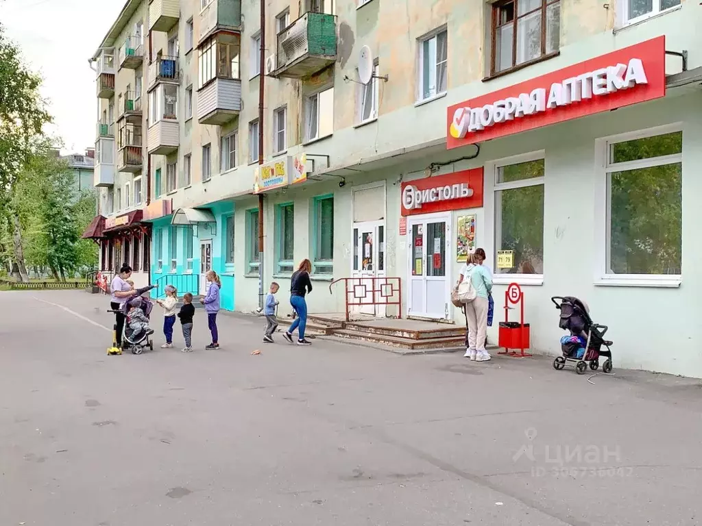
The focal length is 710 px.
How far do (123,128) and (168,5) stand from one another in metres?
8.92

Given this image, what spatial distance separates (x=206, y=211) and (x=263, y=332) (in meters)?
11.4

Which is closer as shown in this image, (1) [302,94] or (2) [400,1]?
(2) [400,1]

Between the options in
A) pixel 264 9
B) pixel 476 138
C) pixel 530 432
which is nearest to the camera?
pixel 530 432

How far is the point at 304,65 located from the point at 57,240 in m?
42.0

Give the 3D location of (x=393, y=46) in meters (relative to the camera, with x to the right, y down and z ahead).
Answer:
(0.96, -4.83, 15.97)

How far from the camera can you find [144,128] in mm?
34688

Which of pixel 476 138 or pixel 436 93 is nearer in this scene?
pixel 476 138

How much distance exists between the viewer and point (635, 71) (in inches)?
367

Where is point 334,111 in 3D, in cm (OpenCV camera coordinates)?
(-43, -392, 1844)

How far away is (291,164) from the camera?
1919cm

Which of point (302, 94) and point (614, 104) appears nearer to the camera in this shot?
point (614, 104)

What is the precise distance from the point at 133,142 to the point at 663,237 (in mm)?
30119

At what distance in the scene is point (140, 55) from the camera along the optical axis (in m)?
35.4

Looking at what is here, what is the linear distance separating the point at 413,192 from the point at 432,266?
5.50 feet

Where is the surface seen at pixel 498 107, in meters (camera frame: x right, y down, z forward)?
(2.41, -2.56, 11.73)

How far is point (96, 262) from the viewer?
6100cm

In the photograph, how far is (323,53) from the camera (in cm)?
1814

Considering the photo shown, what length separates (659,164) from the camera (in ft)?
34.0

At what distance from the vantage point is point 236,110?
23.9 meters

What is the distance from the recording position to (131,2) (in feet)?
116

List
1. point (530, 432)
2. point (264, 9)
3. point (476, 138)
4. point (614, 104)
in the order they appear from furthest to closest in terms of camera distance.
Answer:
1. point (264, 9)
2. point (476, 138)
3. point (614, 104)
4. point (530, 432)

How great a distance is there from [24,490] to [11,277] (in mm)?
67492
